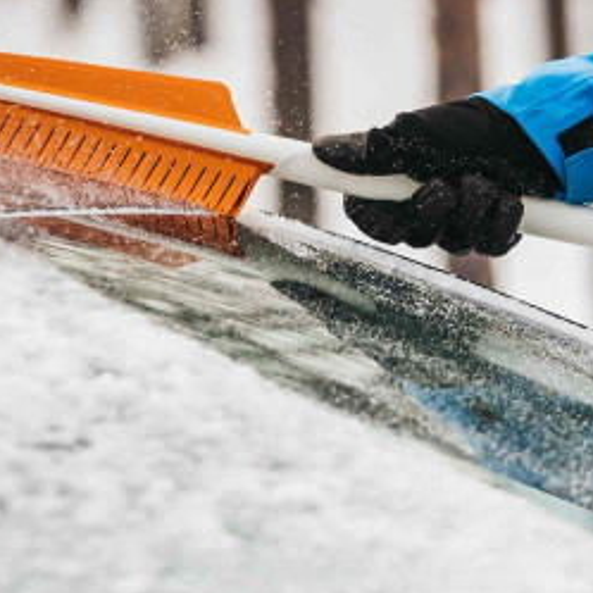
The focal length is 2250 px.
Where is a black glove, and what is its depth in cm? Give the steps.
Position in the image: (448, 172)
Endpoints: (313, 151), (556, 184)
Size in pixels = √((556 - 313)² + (184 - 151)²) = 245 px
True size ≈ 15.4 cm
Distance = focal length · true size / size in pixels = 2250 · 15.4 / 245 = 141.4 cm
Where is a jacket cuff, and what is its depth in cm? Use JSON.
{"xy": [567, 129], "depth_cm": 146.8}
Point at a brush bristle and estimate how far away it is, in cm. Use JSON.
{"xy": [36, 134], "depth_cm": 135.0}
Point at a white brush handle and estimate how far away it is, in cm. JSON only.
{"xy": [398, 186], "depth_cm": 139.9}
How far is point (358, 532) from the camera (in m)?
1.013
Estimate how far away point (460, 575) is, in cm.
100.7
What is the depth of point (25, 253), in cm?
114.3
